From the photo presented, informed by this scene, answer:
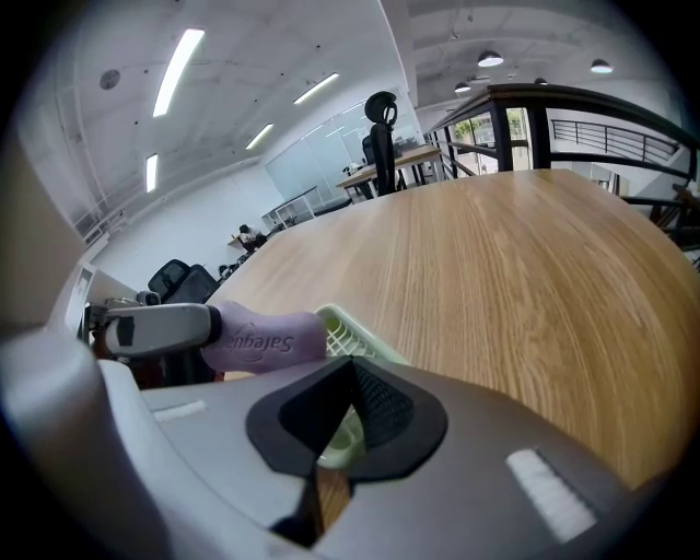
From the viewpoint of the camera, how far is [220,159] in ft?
11.542

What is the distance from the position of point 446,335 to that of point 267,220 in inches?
245.83

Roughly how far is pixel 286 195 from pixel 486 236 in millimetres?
6374

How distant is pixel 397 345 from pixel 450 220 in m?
0.226

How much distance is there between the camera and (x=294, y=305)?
0.796ft

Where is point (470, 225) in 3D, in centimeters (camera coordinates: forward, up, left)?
(21.4, 7.4, -17.4)

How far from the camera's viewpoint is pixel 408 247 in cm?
23.7

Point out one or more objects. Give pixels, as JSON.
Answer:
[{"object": "pale green soap dish", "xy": [357, 336]}]

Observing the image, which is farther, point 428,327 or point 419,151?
point 419,151

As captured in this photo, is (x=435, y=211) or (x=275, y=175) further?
(x=275, y=175)

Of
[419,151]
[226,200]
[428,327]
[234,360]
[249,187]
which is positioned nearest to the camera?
[234,360]

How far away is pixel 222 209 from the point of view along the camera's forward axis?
404.4cm

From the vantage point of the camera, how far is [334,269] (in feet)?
0.905

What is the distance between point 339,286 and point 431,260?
0.129 meters

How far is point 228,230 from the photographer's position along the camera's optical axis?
420.3 centimetres

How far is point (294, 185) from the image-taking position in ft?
16.312

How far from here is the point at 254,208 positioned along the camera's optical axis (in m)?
4.826

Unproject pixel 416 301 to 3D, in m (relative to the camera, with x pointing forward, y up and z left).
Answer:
(0.162, -0.027, -0.062)
